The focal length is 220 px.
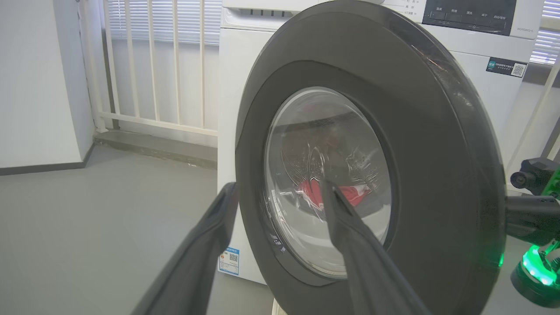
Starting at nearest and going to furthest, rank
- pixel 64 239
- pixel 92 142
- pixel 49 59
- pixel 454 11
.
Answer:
pixel 454 11 → pixel 64 239 → pixel 49 59 → pixel 92 142

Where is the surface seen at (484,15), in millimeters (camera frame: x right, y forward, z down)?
(352, 342, -236)

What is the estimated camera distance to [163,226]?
85.5 cm

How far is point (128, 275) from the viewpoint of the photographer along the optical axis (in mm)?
635

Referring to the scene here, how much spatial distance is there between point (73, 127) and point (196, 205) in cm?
89.1

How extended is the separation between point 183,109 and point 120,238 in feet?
2.62

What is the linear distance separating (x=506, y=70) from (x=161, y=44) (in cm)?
140.5

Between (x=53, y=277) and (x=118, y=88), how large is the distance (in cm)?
113.7

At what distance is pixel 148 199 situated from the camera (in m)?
1.03

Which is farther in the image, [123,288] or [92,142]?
[92,142]

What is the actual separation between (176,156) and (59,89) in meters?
0.70

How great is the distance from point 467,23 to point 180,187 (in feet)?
4.11

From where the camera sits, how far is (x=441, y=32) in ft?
1.18

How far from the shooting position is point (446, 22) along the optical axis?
353mm

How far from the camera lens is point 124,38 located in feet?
3.87

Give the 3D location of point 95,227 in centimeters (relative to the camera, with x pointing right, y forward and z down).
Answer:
(-73.2, 80.9, 29.9)

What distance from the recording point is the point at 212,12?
1.03m

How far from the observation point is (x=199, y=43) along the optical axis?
111.4 cm

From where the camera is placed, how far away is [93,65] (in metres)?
1.25

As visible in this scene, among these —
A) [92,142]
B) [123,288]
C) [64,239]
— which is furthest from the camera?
[92,142]

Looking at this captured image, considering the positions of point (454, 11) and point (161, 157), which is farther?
point (161, 157)

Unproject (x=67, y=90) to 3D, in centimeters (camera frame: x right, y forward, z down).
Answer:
(-114.6, 108.5, -33.5)

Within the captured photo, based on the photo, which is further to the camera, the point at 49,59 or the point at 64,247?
the point at 49,59
